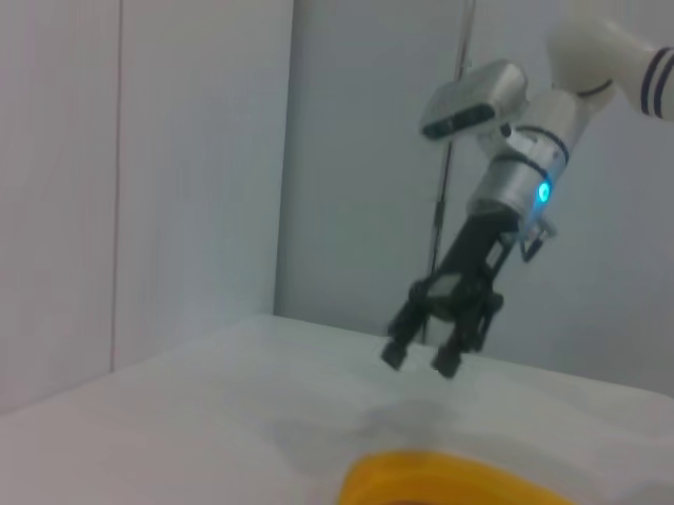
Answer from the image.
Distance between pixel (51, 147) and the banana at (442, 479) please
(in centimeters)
That's roughly 42.0 cm.

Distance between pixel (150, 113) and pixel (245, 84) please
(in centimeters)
That's roughly 19.6 cm.

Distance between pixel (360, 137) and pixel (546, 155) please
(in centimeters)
That's roughly 42.9 cm.

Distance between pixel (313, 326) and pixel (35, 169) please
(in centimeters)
That's roughly 48.3 cm.

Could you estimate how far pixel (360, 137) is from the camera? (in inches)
Somewhere near 36.0 in.

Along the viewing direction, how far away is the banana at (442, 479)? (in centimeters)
The camera is 47.0 cm from the banana at (442, 479).

